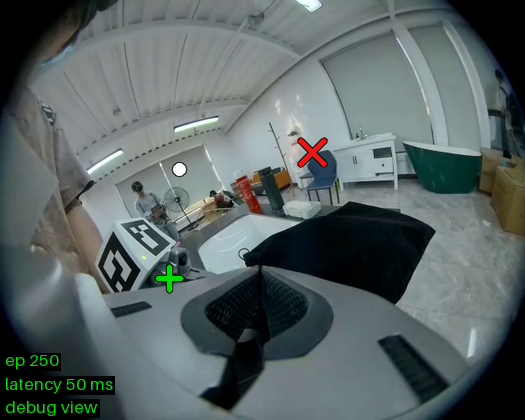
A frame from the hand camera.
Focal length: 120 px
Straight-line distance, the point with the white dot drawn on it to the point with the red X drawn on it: 4.4m.
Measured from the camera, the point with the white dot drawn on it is 4.0m away.
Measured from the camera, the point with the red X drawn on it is 2.7m away.
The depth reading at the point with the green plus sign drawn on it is 0.1m.
